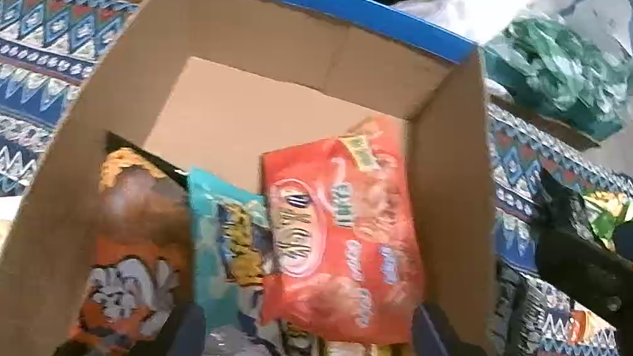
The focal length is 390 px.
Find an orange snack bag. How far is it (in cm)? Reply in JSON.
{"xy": [348, 279], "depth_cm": 21.0}
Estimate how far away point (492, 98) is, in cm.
47.9
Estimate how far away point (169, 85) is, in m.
0.300
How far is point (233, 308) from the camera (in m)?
0.213
